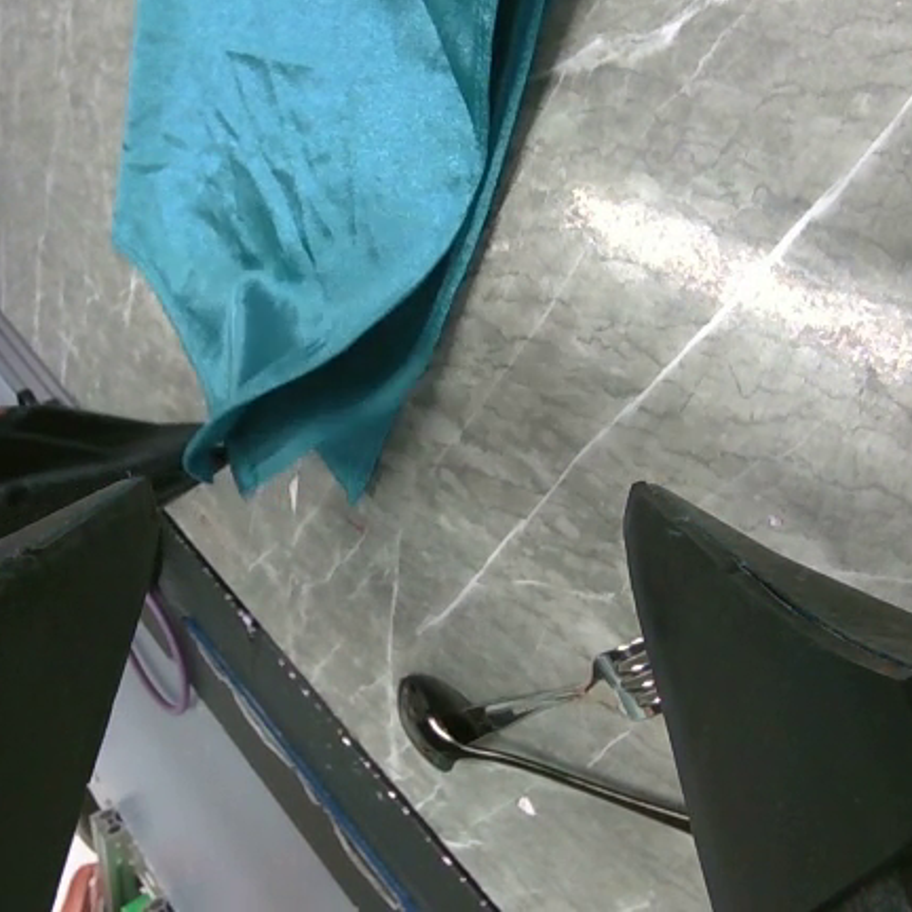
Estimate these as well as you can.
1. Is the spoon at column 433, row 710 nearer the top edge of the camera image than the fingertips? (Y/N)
N.
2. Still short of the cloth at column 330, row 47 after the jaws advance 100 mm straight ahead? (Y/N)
Y.
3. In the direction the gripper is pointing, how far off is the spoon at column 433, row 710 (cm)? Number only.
4.5
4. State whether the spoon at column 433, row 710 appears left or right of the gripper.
right
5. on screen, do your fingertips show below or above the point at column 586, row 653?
Above.
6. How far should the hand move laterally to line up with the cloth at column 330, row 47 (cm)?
left 2.8
